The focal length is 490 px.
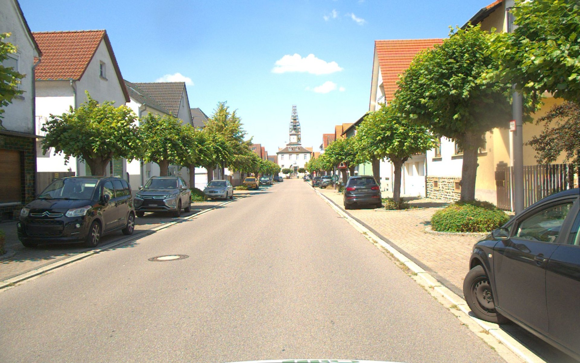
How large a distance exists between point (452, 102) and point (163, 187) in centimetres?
1484

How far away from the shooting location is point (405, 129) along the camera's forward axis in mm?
21095

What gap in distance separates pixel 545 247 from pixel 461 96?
312 inches

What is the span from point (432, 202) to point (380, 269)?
17.5 meters

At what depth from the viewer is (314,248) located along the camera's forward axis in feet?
35.0

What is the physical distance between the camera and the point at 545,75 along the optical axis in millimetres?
6936

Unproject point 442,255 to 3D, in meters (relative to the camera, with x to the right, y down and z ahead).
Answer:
(2.86, 1.42, 9.45)

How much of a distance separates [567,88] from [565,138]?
27.2ft

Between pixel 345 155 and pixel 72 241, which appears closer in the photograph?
pixel 72 241

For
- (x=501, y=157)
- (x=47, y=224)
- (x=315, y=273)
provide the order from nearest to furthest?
(x=315, y=273) < (x=47, y=224) < (x=501, y=157)

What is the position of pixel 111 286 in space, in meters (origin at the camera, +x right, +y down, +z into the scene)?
(-2.76, 1.54, 7.33)

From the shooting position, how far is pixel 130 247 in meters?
11.7

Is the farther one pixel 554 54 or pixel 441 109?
pixel 441 109

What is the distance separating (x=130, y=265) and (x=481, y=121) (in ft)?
29.1

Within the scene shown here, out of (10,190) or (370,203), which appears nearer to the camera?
(10,190)

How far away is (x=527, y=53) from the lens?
6.72 meters

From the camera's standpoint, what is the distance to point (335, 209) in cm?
2475

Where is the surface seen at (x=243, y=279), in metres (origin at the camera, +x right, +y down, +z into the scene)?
(-0.77, 1.43, 7.30)

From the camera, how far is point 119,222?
515 inches

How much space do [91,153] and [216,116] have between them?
1141 inches

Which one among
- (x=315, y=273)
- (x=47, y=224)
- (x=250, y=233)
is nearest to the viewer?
(x=315, y=273)

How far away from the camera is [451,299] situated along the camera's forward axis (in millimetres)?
6375

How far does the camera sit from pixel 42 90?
22.8 metres
